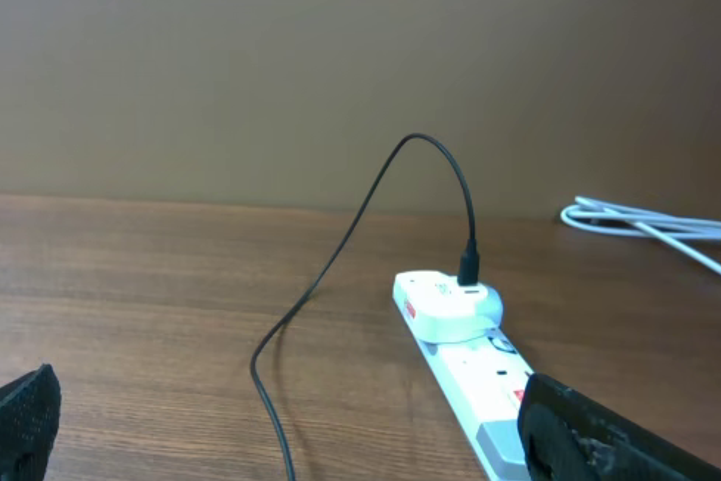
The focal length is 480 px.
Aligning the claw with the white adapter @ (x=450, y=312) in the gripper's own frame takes 11.5 cm to the right and 13.5 cm down.
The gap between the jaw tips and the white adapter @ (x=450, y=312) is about 28.2 cm.
